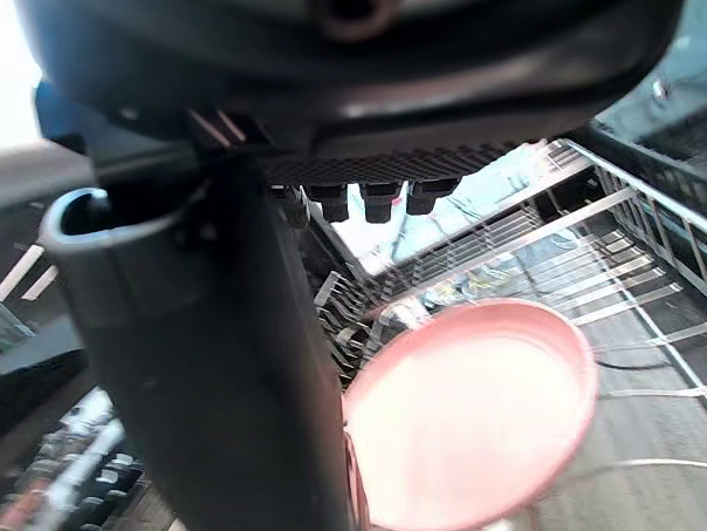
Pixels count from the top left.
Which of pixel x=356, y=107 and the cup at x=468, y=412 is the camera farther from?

cup at x=468, y=412

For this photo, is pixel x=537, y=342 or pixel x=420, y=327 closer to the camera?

pixel x=537, y=342

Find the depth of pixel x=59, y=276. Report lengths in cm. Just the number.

4.7

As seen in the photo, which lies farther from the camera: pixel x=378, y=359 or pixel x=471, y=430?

pixel x=378, y=359

